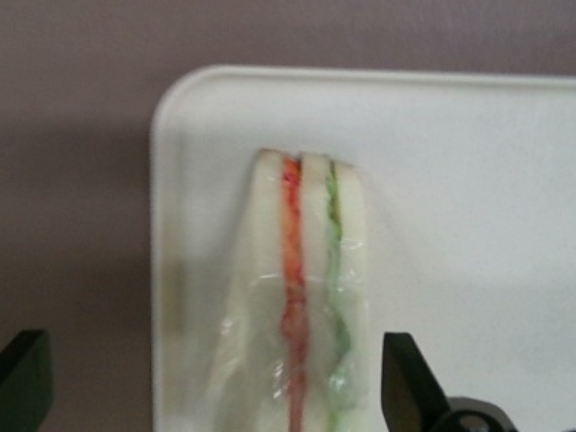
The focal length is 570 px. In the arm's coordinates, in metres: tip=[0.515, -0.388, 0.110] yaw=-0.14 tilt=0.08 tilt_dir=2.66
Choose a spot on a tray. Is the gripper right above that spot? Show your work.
Tray: at (550, 239)
Where the gripper would land: (247, 253)
Error right in the picture ≈ 0.141 m
Error up in the picture ≈ -0.001 m
Picture right, in the arm's axes = (cos(yaw), sin(yaw)) = (cos(-0.14), sin(-0.14)) = (0.990, -0.140)
Picture up, in the arm's axes = (-sin(yaw), cos(yaw)) = (0.140, 0.990)
Move = error right * picture right + error up * picture up = 0.141 * (0.990, -0.140) + (-0.001) * (0.140, 0.990) = (0.139, -0.021) m
New position = tip + move = (0.515, -0.388) + (0.139, -0.021) = (0.654, -0.409) m
Distance to move = sqrt(0.139^2 + (-0.021)^2) = 0.141 m
Lined up (within 0.02 m)? 0.141 >= 0.02, so no
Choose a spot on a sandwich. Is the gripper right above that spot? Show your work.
Sandwich: at (303, 312)
Where the gripper would land: (247, 253)
Error right in the picture ≈ 0.024 m
Error up in the picture ≈ -0.017 m
Picture right, in the arm's axes = (cos(yaw), sin(yaw)) = (cos(-0.14), sin(-0.14)) = (0.990, -0.140)
Picture up, in the arm's axes = (-sin(yaw), cos(yaw)) = (0.140, 0.990)
Move = error right * picture right + error up * picture up = 0.024 * (0.990, -0.140) + (-0.017) * (0.140, 0.990) = (0.021, -0.020) m
New position = tip + move = (0.515, -0.388) + (0.021, -0.020) = (0.536, -0.408) m
Distance to move = sqrt(0.021^2 + (-0.020)^2) = 0.029 m
Lined up (within 0.02 m)? 0.029 >= 0.02, so no
